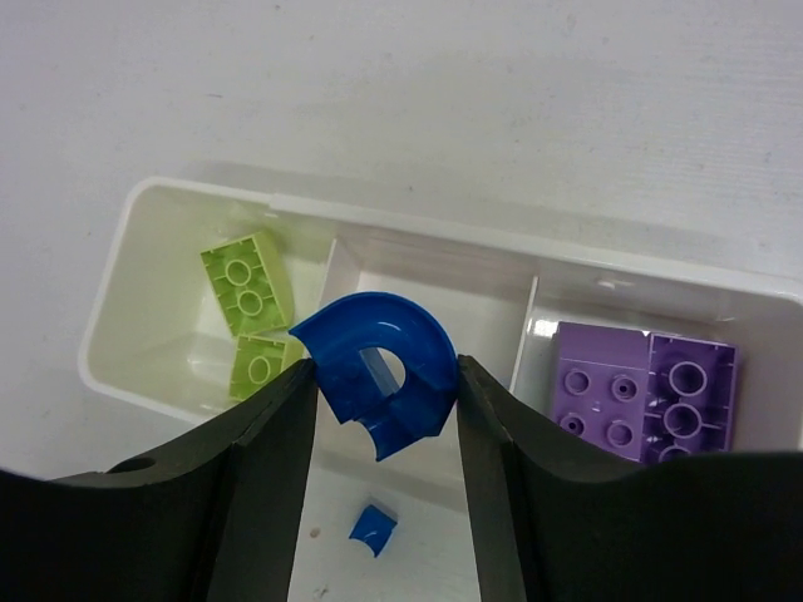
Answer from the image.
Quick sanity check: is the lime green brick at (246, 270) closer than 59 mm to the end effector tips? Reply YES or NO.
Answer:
NO
